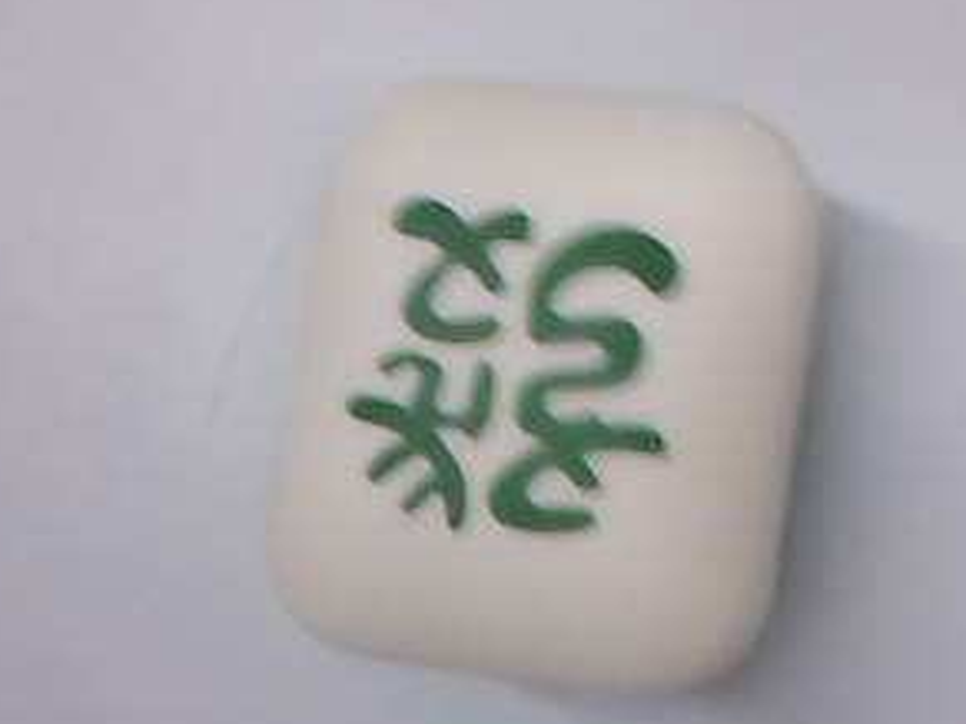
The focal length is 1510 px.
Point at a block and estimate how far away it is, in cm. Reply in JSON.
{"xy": [559, 293], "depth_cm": 24.6}
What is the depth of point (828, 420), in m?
0.30
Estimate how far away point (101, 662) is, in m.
0.32
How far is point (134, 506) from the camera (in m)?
0.32
